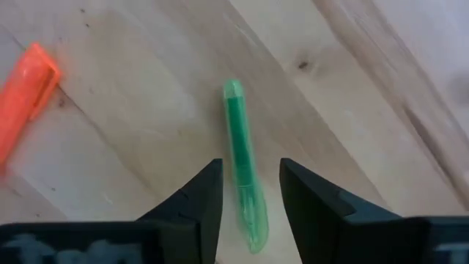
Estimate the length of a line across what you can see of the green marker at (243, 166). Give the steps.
Actual span ≈ 1.1 cm
Opposite edges: (233, 168), (255, 164)
Span in the image = √((255 - 233)² + (168 - 164)²) = 22 px
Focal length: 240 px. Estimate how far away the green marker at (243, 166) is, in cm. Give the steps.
Distance from the camera = focal length × actual span / span in the image = 240 × 1.1 / 22 = 12.0 cm
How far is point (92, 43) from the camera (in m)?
0.11
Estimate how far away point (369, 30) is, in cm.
11.7
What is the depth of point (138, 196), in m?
0.12
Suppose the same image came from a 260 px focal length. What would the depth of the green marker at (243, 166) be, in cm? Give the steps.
Distance from the camera = focal length × actual span / span in the image = 260 × 1.1 / 22 = 13.0 cm
